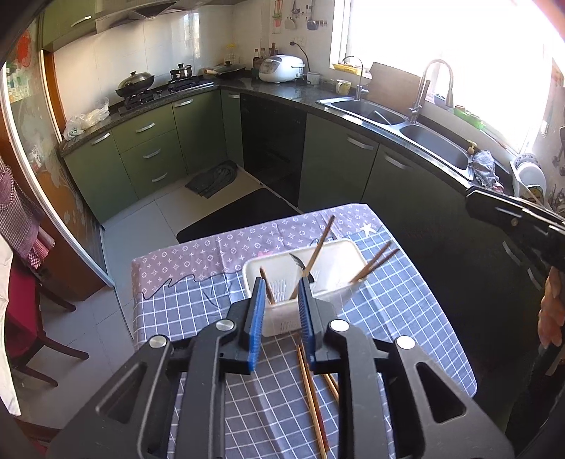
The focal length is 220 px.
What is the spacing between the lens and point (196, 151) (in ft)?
5.27

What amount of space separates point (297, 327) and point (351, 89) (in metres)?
1.40

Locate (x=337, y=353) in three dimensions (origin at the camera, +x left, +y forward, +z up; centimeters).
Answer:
(-2.0, 6.7, -4.4)

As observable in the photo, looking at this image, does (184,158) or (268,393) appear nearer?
(268,393)

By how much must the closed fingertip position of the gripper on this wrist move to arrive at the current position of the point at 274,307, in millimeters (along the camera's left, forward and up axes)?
(6, 86, -45)

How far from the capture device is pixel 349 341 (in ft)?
0.22

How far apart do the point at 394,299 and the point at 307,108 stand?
2.976ft

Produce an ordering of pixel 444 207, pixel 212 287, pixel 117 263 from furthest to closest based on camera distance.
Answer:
pixel 117 263, pixel 444 207, pixel 212 287

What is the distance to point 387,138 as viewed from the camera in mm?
706

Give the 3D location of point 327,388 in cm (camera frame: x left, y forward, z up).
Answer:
(-7.4, 27.3, -25.0)

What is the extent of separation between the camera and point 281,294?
0.26 m

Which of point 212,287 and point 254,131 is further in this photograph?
point 254,131

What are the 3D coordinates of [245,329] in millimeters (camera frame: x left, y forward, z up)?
(14, 80, -39)

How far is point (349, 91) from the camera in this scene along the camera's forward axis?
112.2cm

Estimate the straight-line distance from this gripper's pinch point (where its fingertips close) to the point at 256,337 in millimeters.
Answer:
53

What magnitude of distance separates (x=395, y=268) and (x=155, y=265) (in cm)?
52.3

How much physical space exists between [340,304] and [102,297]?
1474mm

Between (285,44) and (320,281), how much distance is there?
73.03 inches

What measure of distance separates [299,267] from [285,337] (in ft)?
0.49

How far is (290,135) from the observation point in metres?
1.12

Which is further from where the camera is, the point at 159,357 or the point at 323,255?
the point at 323,255

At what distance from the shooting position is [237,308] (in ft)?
0.32

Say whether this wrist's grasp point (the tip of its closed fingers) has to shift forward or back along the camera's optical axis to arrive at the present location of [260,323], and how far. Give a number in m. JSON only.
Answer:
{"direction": "back", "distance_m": 0.039}

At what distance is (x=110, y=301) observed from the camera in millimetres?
1001

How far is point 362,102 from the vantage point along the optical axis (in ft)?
3.42

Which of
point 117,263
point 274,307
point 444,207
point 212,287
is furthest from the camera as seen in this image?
point 117,263

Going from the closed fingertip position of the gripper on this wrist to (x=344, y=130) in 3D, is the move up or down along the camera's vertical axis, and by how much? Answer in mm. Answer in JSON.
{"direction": "up", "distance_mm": 472}
